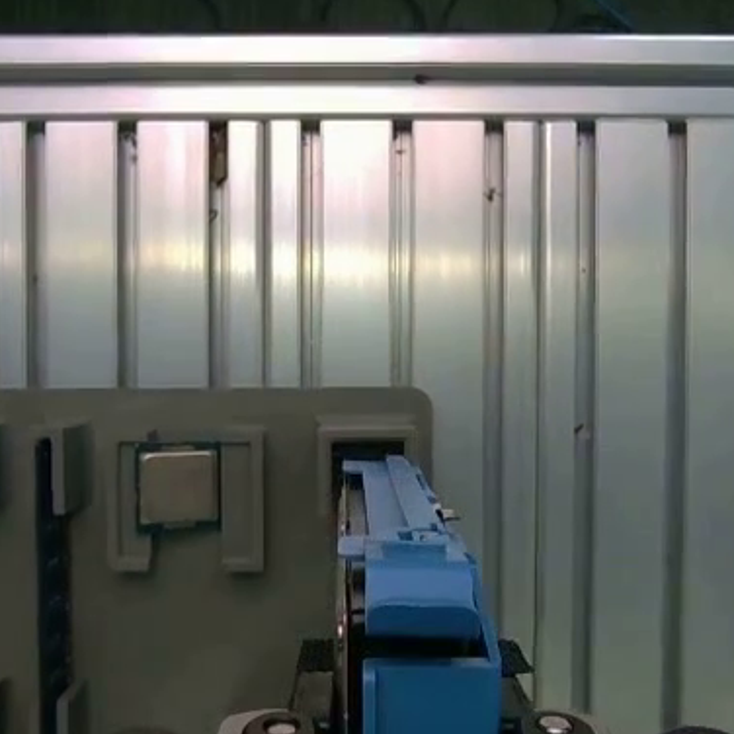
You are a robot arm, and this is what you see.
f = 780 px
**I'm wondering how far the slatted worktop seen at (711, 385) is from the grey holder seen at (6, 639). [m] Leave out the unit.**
0.33

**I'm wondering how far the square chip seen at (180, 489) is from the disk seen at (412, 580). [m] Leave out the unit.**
0.21

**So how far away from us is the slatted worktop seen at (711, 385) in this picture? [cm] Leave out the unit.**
34

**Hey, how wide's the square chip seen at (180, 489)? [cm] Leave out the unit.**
3

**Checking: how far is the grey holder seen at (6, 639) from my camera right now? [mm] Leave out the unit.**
332

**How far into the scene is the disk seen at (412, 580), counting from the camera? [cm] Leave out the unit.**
12

